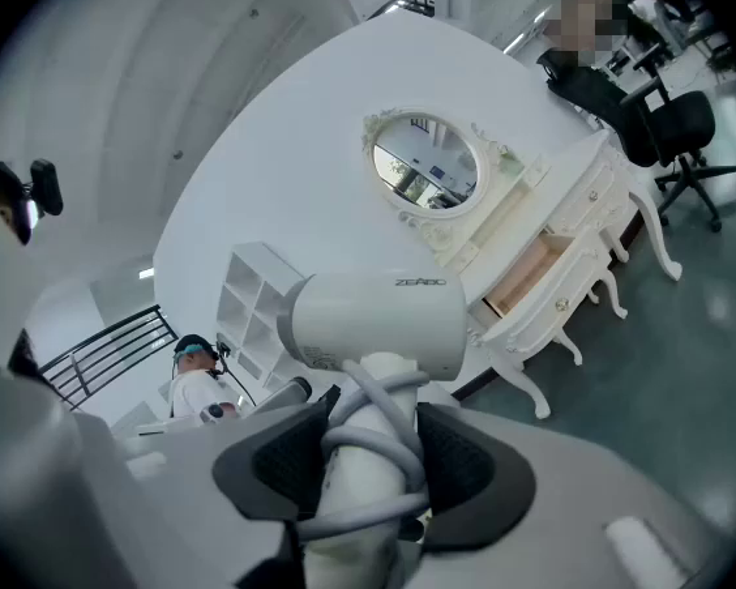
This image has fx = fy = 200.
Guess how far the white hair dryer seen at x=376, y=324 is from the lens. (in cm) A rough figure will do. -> About 10 centimeters
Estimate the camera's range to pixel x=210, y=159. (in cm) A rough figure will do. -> About 117 centimeters
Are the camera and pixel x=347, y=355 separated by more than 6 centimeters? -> Yes
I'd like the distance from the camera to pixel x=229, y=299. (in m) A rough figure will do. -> About 1.26 meters
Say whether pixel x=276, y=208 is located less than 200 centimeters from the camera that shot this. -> Yes
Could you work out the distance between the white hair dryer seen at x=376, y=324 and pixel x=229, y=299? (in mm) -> About 1532 millimeters
